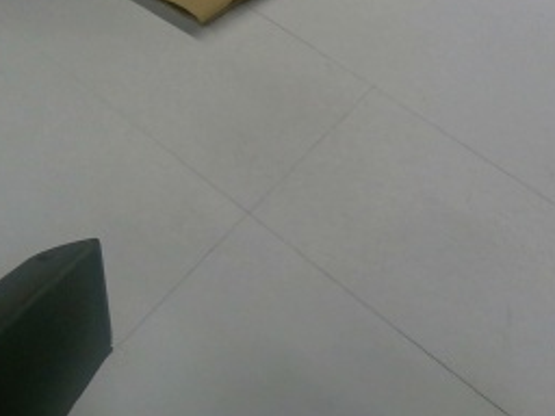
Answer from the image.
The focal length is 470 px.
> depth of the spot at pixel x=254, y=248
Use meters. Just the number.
0.190
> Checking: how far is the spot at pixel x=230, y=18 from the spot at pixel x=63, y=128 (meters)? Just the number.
0.101
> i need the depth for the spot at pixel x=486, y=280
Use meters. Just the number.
0.188
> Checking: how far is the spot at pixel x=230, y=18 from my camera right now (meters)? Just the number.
0.248
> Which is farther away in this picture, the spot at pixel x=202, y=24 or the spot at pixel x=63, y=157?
spot at pixel x=202, y=24
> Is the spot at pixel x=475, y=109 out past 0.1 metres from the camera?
yep
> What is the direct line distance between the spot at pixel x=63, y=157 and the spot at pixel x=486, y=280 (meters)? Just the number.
0.185
